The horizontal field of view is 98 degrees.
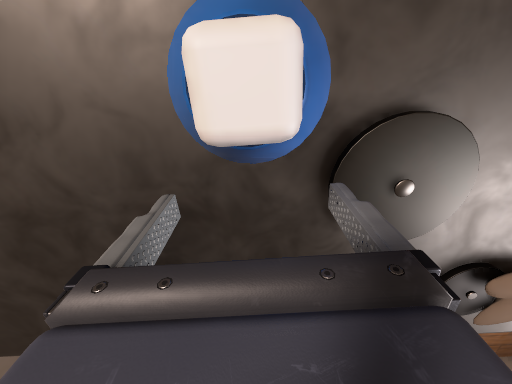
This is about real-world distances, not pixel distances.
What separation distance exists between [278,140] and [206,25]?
0.029 m

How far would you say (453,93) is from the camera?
189 mm

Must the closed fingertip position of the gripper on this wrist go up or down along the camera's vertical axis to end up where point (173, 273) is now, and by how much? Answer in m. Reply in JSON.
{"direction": "down", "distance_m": 0.020}

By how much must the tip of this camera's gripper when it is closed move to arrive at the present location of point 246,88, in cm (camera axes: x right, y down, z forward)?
(0.0, -2.9, -11.5)

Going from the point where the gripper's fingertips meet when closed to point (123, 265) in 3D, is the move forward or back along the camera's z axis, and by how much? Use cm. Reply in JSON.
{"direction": "back", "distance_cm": 6.6}

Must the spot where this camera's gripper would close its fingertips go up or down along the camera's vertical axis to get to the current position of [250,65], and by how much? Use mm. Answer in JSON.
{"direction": "up", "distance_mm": 33}

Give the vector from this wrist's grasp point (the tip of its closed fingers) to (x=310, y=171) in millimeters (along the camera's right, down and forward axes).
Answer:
(56, -27, 56)

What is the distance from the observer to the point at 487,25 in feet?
0.553

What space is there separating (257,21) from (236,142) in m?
0.025

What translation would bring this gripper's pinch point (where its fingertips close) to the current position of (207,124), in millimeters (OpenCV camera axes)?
(-9, -22, -111)

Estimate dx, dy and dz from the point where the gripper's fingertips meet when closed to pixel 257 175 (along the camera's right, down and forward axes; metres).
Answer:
(0.004, -0.023, 0.058)

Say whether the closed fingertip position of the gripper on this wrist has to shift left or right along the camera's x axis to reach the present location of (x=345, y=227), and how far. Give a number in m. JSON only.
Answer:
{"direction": "right", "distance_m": 0.056}

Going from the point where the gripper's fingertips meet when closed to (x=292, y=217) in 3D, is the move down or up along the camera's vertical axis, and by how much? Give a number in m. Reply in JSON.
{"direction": "down", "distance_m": 0.022}

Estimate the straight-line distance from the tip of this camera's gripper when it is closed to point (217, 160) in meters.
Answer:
0.072

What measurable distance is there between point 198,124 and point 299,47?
0.028 m

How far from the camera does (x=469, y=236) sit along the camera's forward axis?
0.840ft

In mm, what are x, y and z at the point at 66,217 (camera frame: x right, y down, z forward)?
(-206, 28, 241)

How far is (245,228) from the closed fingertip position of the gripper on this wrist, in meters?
0.093

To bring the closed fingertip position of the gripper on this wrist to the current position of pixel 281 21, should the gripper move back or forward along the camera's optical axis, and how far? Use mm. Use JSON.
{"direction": "back", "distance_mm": 118}

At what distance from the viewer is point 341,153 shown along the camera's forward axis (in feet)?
0.691
